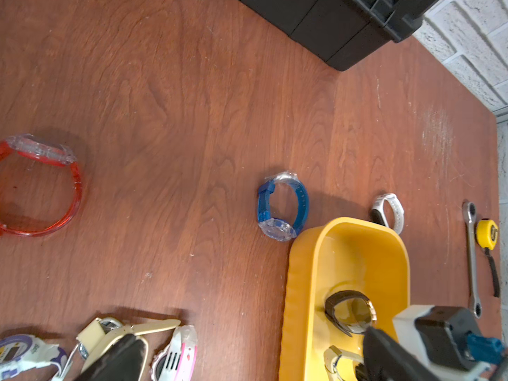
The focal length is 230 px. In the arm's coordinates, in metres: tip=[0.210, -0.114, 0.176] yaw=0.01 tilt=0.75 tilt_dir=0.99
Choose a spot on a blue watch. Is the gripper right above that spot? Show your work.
Blue watch: pixel (275, 227)
Going straight down, the gripper lands at: (181, 277)
Gap right in the picture ≈ 0.096 m
Gap up in the picture ≈ 0.047 m
Picture right, in the arm's axes = (cos(yaw), sin(yaw)) = (cos(0.01), sin(0.01)) = (1.000, 0.010)
Picture up, in the arm's axes = (-sin(yaw), cos(yaw)) = (-0.010, 1.000)
Move = gap right × picture right + gap up × picture up = 0.096 × (1.000, 0.010) + 0.047 × (-0.010, 1.000) = (0.096, 0.048) m
New position = tip + move = (0.210, -0.114) + (0.096, 0.048) = (0.306, -0.066) m
Length of the move = √(0.096² + 0.048²) = 0.107 m
Lined up (within 0.02 m)? 0.107 ≥ 0.02, so no
